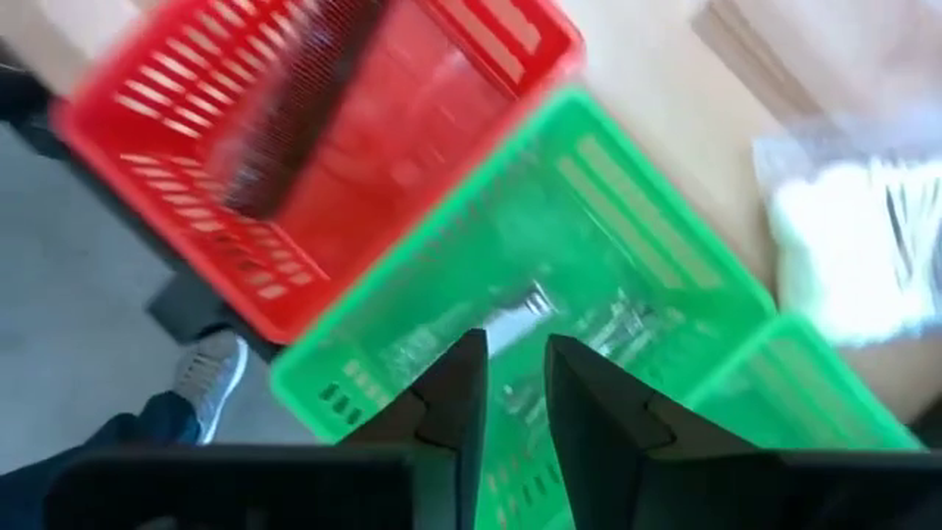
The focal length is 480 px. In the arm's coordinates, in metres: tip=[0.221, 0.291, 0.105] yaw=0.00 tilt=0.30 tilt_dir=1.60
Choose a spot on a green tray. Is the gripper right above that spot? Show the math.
Green tray: pixel (564, 248)
Where the gripper would land: (497, 293)
Error right in the image ≈ 0.031 m
Error up in the image ≈ 0.021 m
Image right, in the arm's axes = (cos(yaw), sin(yaw)) = (cos(0.00), sin(0.00)) = (1.000, 0.000)
Image up, in the arm's axes = (-sin(yaw), cos(yaw)) = (0.000, 1.000)
Move = error right * image right + error up * image up = 0.031 * (1.000, 0.000) + 0.021 * (0.000, 1.000) = (0.031, 0.021) m
Target = tip + move = (0.221, 0.291) + (0.031, 0.021) = (0.252, 0.312) m
Length of the move = sqrt(0.031^2 + 0.021^2) = 0.037 m
Lined up (within 0.02 m)? 0.037 >= 0.02, so no
